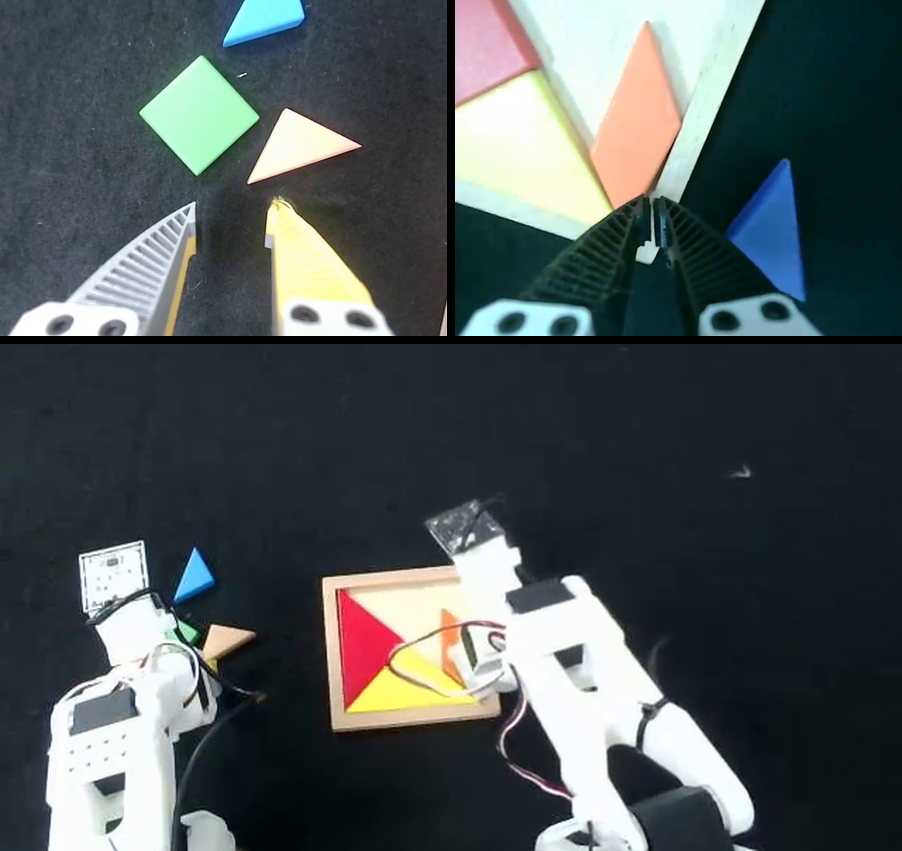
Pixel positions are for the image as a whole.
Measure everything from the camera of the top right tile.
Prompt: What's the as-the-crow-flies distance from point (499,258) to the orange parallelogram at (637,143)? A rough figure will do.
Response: 9 centimeters

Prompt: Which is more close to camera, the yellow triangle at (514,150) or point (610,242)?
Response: point (610,242)

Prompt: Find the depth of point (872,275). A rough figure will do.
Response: 15 centimeters

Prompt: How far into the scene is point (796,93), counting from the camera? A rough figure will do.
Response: 12 centimeters

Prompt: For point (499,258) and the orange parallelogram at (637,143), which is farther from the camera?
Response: point (499,258)

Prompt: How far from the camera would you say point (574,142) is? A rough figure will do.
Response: 12 centimeters

